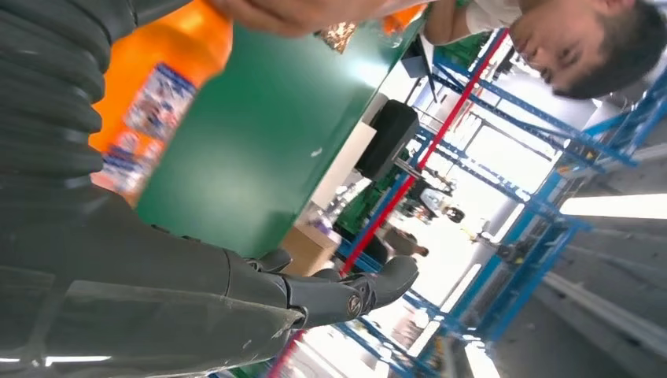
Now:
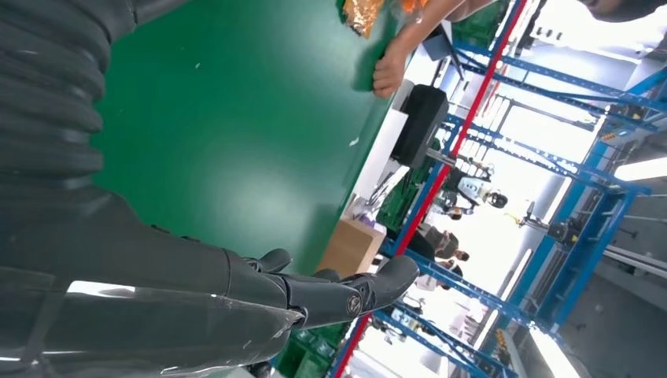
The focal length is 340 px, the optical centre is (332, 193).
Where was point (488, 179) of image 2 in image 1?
[449, 193]
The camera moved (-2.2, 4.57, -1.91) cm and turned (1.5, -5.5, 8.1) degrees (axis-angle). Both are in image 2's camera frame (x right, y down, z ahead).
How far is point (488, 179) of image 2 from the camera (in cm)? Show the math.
Same point in image 1: (449, 193)
Lens distortion: small
Corrected for the turn = (449, 193) rotated by (-1.5, 5.5, -8.1) degrees = (486, 183)
Shift in y = 183 − 179 = 4 px, too small to triangulate
Estimated depth ≈ 381.2 cm
